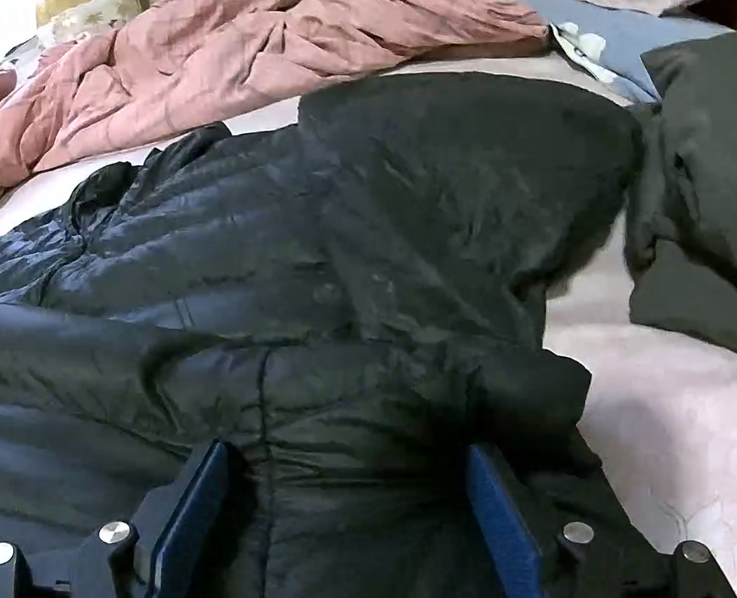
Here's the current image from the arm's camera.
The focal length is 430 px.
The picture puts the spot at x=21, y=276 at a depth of 24 cm.
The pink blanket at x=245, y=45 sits 49 cm from the camera.
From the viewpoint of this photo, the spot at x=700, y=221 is 12 cm away.
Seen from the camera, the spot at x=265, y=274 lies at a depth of 18 cm.
